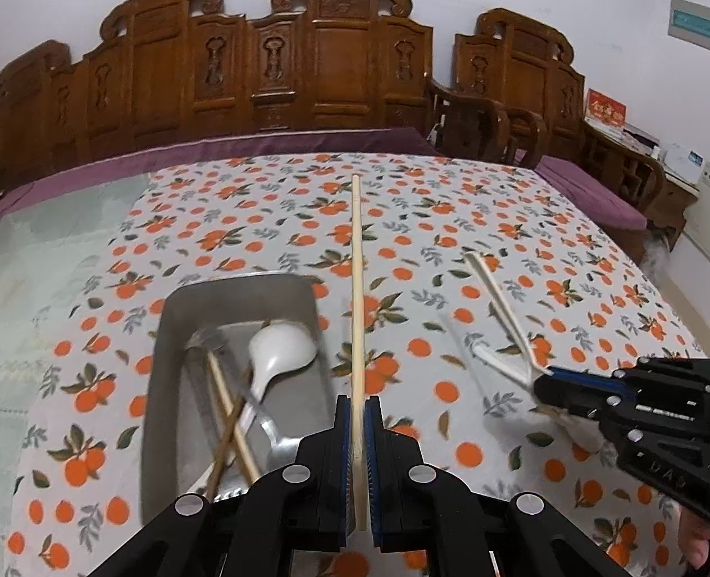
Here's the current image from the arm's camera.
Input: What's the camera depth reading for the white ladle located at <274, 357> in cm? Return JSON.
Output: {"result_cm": 25.5}
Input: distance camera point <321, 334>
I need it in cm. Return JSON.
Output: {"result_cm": 26.5}
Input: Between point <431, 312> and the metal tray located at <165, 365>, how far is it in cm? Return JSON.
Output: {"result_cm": 24.5}
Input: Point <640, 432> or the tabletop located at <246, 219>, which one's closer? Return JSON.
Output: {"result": "point <640, 432>"}
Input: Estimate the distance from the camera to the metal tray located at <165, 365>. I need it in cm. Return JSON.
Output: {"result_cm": 22.3}
